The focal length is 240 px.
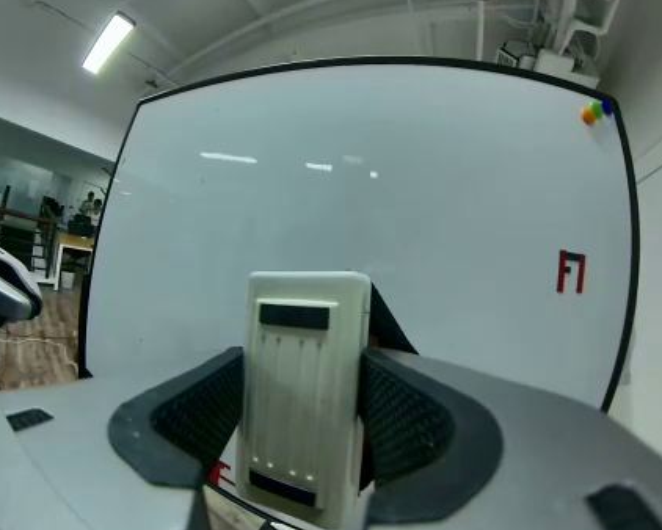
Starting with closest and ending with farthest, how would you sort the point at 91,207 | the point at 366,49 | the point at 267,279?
the point at 267,279, the point at 366,49, the point at 91,207

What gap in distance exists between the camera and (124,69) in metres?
2.105

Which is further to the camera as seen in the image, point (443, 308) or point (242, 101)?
point (242, 101)

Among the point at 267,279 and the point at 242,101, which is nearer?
the point at 267,279

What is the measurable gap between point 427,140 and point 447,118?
53 millimetres

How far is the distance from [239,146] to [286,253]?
0.235m

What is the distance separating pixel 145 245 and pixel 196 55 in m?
3.277

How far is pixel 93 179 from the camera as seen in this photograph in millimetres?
3045

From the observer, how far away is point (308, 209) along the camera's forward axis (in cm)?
35.7

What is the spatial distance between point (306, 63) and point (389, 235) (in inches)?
14.78

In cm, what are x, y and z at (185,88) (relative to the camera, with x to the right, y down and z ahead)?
(-37.1, -45.9, 44.5)

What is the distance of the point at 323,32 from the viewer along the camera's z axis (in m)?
1.678

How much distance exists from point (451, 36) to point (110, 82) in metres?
4.817

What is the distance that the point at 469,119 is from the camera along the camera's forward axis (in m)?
0.305

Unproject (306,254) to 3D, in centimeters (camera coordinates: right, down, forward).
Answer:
(-3.6, -1.5, 35.3)

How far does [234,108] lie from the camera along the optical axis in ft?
1.323

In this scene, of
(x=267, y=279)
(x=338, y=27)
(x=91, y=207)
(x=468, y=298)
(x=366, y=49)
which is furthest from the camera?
(x=91, y=207)

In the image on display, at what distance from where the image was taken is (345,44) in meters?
1.907

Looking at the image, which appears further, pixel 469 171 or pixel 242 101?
pixel 242 101

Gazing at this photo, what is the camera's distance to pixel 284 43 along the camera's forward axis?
185.0 cm

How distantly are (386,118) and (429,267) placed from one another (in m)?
0.238

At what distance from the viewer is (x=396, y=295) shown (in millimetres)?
323

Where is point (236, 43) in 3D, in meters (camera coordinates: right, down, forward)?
(-1.035, -2.579, 1.913)
